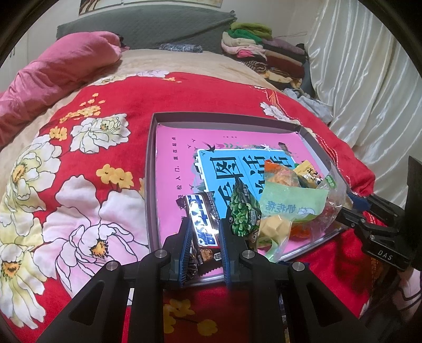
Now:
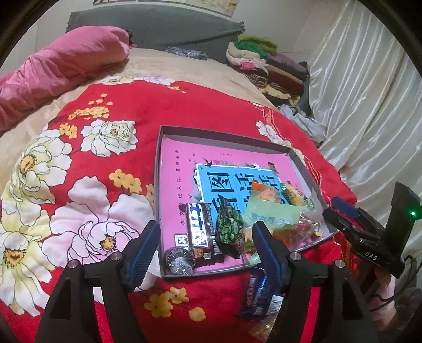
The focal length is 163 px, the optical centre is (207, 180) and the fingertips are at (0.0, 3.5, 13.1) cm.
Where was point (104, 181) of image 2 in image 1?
[91, 179]
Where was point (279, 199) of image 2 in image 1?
[297, 181]
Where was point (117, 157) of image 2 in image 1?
[106, 152]
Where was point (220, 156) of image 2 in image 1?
[223, 140]
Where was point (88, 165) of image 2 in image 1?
[76, 165]
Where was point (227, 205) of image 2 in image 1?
[243, 188]
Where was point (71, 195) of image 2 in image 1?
[58, 199]
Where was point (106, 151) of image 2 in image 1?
[94, 147]
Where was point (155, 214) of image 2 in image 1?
[147, 212]
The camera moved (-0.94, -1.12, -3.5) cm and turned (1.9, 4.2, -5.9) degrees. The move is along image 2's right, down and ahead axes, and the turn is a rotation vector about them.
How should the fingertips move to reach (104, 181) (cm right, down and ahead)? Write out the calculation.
In image 1: (91, 179)
Lens distortion: too large to triangulate
Depth by eye ≈ 16.7 cm
Right of the camera ≈ -12.4 cm
Down from the camera ≈ 0.1 cm
Offset = (right, down, depth) − fingertips = (-12.4, 0.1, 16.7) − (0.0, 3.5, 13.1) = (-12.4, -3.4, 3.6) cm
If I closed now, would that point be between the fingertips? no
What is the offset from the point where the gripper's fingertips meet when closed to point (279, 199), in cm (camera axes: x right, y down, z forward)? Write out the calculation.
In image 1: (297, 181)
Lens distortion: too large to triangulate
Depth by eye ≈ 22.8 cm
Right of the camera ≈ 10.8 cm
Down from the camera ≈ 2.8 cm
Offset = (right, down, depth) − fingertips = (10.8, 2.8, 22.8) − (0.0, 3.5, 13.1) = (10.8, -0.7, 9.7) cm
If I closed now, would that point be between the fingertips? no
